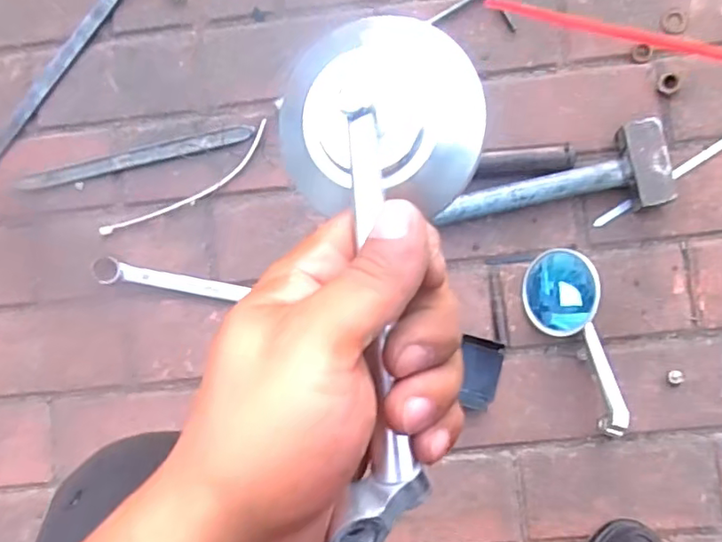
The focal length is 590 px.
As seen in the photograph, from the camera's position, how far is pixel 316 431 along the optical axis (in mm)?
157

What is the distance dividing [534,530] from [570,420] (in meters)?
0.120

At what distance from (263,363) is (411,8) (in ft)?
1.919

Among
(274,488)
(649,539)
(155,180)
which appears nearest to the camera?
(274,488)

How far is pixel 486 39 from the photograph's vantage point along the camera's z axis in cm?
64.3

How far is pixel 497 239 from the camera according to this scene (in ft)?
2.058

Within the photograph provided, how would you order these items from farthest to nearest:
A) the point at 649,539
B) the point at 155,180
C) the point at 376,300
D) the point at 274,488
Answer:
the point at 155,180
the point at 649,539
the point at 376,300
the point at 274,488

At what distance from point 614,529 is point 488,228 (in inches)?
12.92

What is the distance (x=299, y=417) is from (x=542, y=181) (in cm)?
50.3

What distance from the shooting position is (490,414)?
60.9 cm

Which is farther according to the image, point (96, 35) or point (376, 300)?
point (96, 35)

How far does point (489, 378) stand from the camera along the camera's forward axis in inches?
23.99

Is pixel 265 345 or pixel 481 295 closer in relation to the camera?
pixel 265 345

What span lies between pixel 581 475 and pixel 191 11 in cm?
66.6

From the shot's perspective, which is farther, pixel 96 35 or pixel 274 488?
pixel 96 35

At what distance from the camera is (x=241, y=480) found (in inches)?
6.18

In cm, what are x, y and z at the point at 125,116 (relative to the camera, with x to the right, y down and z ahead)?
(-26.7, -17.5, 67.6)

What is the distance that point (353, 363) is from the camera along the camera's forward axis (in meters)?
0.169

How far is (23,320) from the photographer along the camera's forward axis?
2.161ft

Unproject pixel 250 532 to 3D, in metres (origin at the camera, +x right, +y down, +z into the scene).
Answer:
(-0.031, 0.073, 0.163)

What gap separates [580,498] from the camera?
1.979 feet

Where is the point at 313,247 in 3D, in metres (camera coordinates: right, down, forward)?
(-0.017, -0.008, 0.206)

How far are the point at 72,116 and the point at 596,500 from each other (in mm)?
715
